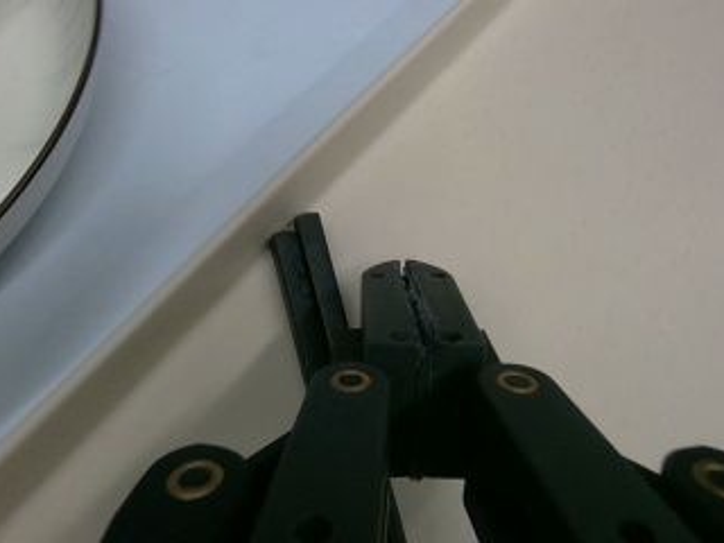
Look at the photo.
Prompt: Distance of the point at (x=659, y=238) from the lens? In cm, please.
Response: 14

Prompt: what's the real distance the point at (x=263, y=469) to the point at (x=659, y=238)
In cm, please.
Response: 13

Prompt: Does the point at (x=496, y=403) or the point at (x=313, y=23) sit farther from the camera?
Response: point at (x=313, y=23)

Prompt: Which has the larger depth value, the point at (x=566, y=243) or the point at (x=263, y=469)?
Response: point at (x=566, y=243)

